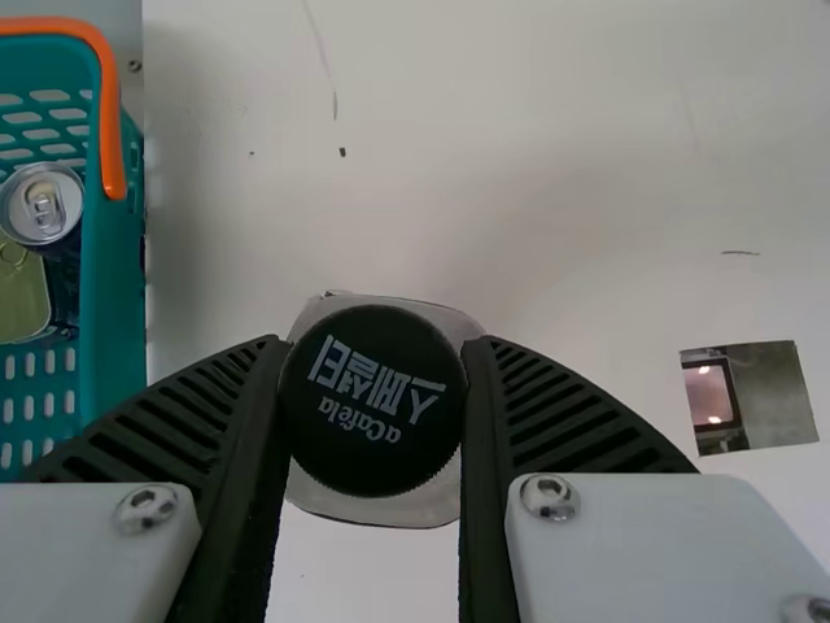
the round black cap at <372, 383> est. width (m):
0.037
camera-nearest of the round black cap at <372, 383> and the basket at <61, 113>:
round black cap
